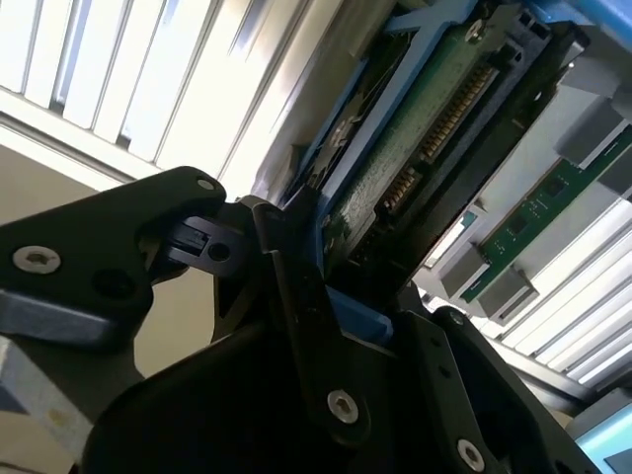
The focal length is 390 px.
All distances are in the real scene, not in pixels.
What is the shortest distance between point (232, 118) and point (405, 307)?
0.172m

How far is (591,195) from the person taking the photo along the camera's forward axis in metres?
0.248

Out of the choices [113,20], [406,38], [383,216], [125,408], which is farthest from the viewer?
[113,20]

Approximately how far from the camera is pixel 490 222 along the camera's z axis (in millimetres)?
259

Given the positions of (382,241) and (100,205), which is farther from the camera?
(382,241)

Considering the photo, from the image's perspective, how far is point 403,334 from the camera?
0.102 metres

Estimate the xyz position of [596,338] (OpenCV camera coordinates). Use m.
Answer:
(0.233, 0.085, 0.319)

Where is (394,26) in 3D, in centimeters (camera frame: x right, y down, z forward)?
(3.3, -8.7, 16.2)

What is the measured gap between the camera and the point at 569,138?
22.8 centimetres

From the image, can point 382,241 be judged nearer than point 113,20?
Yes

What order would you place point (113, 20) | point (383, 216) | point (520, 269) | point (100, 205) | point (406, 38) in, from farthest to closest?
point (520, 269) > point (113, 20) > point (406, 38) > point (383, 216) > point (100, 205)

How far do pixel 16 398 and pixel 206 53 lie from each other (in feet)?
0.667

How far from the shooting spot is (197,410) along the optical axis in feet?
0.206

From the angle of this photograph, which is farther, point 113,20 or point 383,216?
point 113,20

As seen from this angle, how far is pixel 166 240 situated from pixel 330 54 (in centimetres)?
16.1

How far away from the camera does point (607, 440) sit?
0.320 meters

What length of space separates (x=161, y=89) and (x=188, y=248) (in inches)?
6.55

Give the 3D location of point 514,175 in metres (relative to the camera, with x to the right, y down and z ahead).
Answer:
(0.125, -0.037, 0.242)

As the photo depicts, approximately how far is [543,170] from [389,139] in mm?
168

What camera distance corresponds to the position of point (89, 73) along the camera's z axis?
0.751 feet

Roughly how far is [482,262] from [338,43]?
6.34 inches

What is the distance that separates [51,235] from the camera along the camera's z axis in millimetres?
72

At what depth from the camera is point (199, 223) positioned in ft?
0.340
